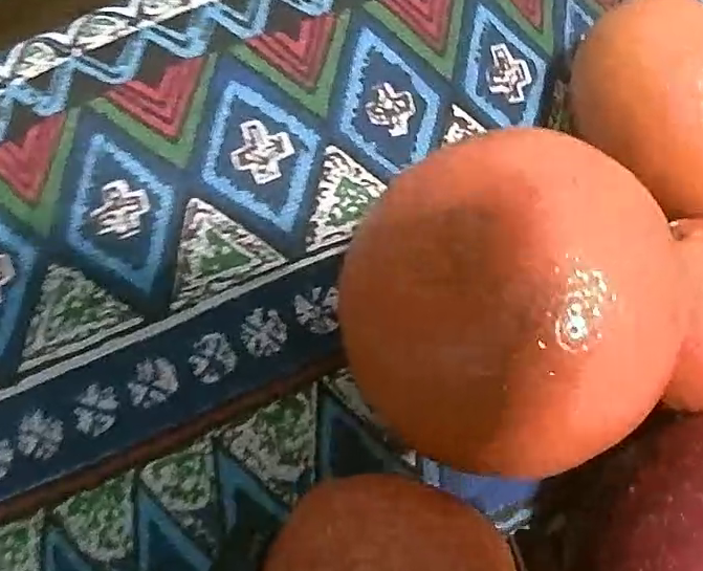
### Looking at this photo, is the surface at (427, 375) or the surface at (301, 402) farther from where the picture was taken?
The surface at (301, 402)

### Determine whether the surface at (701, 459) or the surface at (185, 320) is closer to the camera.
The surface at (701, 459)

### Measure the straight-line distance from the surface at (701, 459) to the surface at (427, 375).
About 0.056 metres

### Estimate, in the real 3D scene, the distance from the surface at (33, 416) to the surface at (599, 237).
About 0.120 metres

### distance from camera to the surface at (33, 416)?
About 0.129 metres

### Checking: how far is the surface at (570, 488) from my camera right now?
About 0.139 metres

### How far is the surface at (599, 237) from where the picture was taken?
About 0.096 metres

